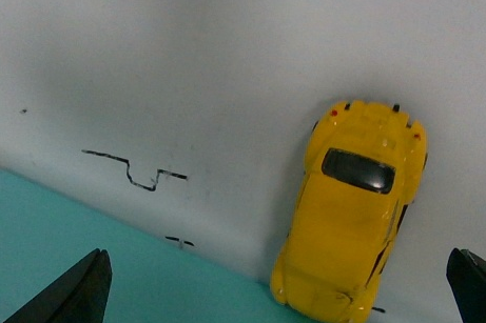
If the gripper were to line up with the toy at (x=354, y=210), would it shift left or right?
right

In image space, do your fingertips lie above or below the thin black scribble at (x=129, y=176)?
below

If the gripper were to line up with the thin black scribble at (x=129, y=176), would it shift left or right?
left

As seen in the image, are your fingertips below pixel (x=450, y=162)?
yes

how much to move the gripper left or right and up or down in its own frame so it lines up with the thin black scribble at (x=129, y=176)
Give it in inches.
left by 2.7in and down by 2.2in

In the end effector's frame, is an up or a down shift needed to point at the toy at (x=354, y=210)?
down

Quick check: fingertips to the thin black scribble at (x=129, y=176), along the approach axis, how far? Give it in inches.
around 5.0in

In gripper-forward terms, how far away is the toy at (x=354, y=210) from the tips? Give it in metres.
around 0.047m

